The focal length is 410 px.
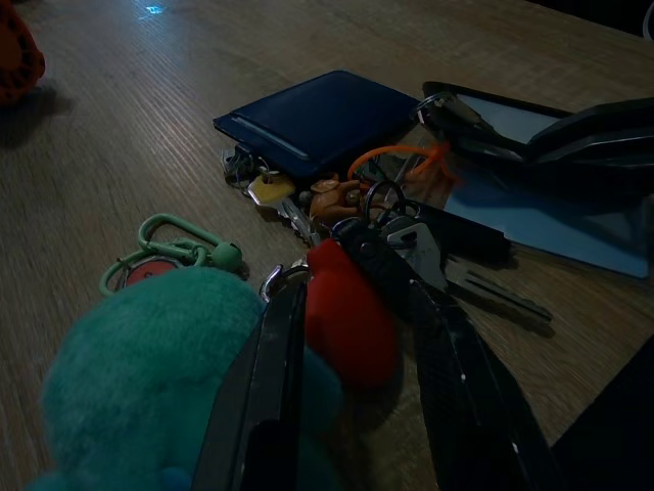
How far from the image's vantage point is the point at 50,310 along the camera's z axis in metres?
0.17

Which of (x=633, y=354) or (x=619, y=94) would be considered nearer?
(x=633, y=354)

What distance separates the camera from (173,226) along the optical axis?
20.0 cm

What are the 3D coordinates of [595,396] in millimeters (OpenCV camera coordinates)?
(88, 51, 141)

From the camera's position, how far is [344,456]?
131 millimetres

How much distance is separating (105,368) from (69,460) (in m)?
0.02

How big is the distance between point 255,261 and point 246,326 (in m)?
0.07

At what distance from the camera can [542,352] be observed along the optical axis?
6.03 inches

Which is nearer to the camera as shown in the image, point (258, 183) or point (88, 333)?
point (88, 333)

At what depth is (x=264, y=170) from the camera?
0.21 metres

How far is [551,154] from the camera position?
0.19 metres

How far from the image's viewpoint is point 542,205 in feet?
0.66

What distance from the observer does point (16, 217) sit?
0.688 feet

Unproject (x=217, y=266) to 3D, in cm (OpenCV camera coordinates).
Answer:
(-5.1, 0.8, 17.7)

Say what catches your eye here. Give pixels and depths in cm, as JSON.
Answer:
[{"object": "teal plush", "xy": [153, 378], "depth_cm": 9.8}, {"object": "green carabiner", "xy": [168, 240], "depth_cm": 19.4}, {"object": "red fob", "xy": [347, 318], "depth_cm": 13.5}]

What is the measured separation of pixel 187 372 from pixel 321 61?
0.900 feet

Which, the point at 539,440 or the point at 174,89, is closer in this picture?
the point at 539,440

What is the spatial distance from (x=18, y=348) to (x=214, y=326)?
0.352ft
